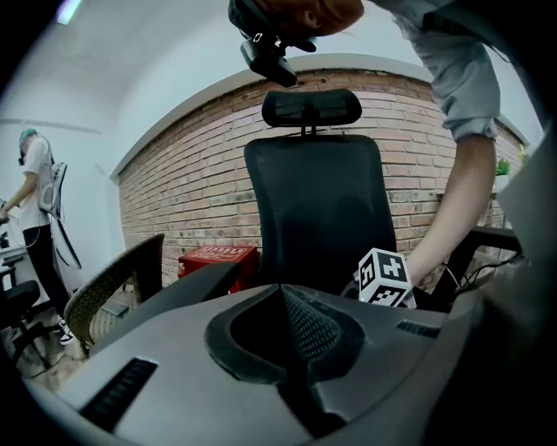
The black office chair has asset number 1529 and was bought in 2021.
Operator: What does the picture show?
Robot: It shows a fisheye view of an office-like room with a black chair in front of a brick wall and two people nearby.
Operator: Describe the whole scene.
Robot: A wide-angle view shows a room with a brick wall, a black mesh office chair with a headrest, and a red box beside it. A person wearing a headset leans in from the upper right, with an arm reaching down near a black-and-white patterned cube. Another person in a white top and dark trousers stands at the left.
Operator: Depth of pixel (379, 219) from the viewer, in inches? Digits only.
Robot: 15.4
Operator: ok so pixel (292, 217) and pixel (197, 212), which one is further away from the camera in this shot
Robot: pixel (197, 212)
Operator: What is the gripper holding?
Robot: The gripper doesn't appear to be holding anything.
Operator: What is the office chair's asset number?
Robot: Asset number 1529.
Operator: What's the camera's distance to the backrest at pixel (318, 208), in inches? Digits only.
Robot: 16.7
